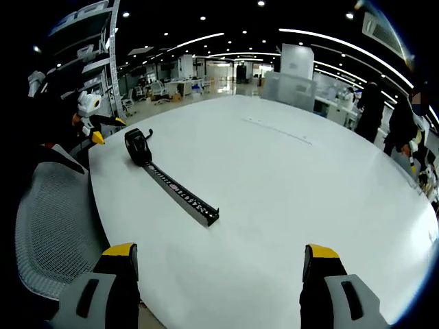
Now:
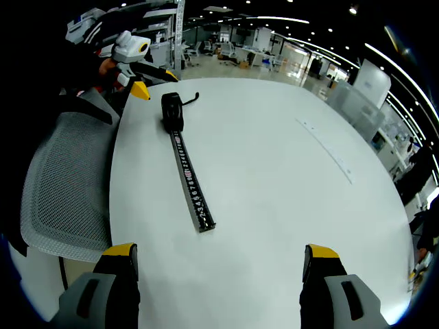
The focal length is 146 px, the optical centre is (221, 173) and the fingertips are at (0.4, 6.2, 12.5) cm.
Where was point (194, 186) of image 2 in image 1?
[184, 193]
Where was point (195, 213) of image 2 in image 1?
[197, 212]
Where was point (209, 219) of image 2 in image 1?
[211, 210]
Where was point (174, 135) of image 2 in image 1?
[147, 165]
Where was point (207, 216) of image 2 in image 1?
[208, 209]
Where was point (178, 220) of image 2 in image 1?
[183, 225]
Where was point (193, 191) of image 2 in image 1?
[185, 197]
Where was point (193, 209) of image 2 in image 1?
[194, 209]
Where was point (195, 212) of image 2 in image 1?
[197, 211]
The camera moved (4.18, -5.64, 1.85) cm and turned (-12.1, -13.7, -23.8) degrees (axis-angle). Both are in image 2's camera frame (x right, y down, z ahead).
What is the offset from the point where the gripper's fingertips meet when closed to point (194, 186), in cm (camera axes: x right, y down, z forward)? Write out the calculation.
In image 1: (184, 193)
Lens distortion: small
With the camera's turn undone = (184, 193) rotated by (12.1, 13.7, 23.8) degrees = (220, 154)
Shift in y = 154 - 186 = -32 px
Pixels from centre = 154 - 173 = -19 px
Depth = (focal length * move down - pixels from centre * move ahead) / shift = (146 * (-5.64) - (-19) * 1.85) / (-32) = (-823.44 - (-35.15)) / (-32) = -788.29 / (-32) = 24.6 cm
Right of the camera = (x - centre x) * depth / focal length = (194 - 221) * 24.6 / 146 = -4.5 cm
Down from the camera = (y - centre y) * depth / focal length = (186 - 173) * 24.6 / 146 = 2.2 cm
From the fingertips = (right, down, depth) - fingertips = (-4.5, 2.2, 24.6) - (0.4, 6.2, 12.5) = (-4.9, -4.0, 12.1) cm
Between the fingers? no
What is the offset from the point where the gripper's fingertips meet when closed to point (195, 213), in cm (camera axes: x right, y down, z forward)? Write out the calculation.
In image 1: (197, 212)
Lens distortion: small
With the camera's turn undone = (197, 212) rotated by (12.1, 13.7, 23.8) degrees = (225, 175)
Shift in y = 175 - 213 = -38 px
Pixels from centre = 175 - 173 = 2 px
Depth = (focal length * move down - pixels from centre * move ahead) / shift = (146 * (-5.64) - 2 * 1.85) / (-38) = (-823.44 - 3.7) / (-38) = -827.14 / (-38) = 21.8 cm
Right of the camera ≈ -4.0 cm
Down from the camera ≈ 6.2 cm
From the fingertips = (right, down, depth) - fingertips = (-4.0, 6.2, 21.8) - (0.4, 6.2, 12.5) = (-4.4, 0.0, 9.3) cm
Between the fingers? no
